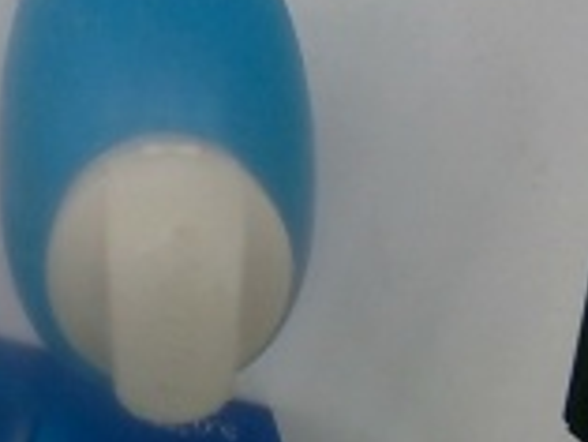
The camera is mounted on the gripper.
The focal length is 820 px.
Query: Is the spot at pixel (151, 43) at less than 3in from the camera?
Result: No
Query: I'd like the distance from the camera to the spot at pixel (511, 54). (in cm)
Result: Approx. 31.4cm
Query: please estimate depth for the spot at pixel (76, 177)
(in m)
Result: Approx. 0.108m
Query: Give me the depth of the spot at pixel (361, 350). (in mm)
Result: Approx. 339mm
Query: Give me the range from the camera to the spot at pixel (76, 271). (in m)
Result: Approx. 0.101m
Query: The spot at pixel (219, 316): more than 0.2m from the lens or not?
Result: No
